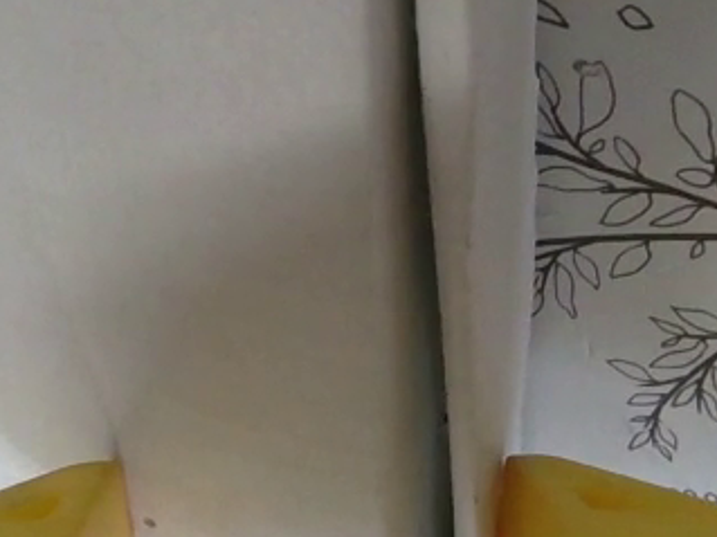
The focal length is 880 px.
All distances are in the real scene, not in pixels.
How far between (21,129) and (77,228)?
0.012 metres

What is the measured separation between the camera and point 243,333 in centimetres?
9.1

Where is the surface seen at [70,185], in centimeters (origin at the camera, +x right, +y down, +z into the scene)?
(-3.0, -0.9, 9.0)

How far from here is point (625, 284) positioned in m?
0.100

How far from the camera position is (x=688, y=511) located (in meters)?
0.080

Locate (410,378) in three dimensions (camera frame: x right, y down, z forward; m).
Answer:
(0.005, 0.011, 0.090)

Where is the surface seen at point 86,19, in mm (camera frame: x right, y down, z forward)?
(-25, -23, 78)

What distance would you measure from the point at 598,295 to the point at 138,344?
2.05 inches

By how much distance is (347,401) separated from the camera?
91mm

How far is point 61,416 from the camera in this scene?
0.111 metres

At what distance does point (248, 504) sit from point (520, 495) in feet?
0.108

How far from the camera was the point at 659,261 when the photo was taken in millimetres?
97

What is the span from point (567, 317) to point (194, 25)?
5.7cm

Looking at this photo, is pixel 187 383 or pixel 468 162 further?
pixel 187 383

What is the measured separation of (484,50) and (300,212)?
0.072 feet

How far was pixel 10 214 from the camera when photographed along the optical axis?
9.6 cm

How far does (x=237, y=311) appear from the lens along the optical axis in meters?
0.090

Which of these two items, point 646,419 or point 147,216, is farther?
point 646,419

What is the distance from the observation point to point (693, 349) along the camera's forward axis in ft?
0.332

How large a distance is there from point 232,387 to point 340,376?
0.53 inches
